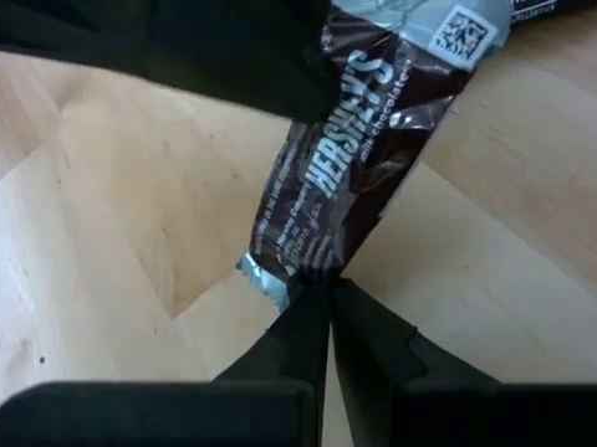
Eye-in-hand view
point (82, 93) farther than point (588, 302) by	9.5 centimeters
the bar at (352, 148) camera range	8.7 centimeters
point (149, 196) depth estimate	14.4 centimeters
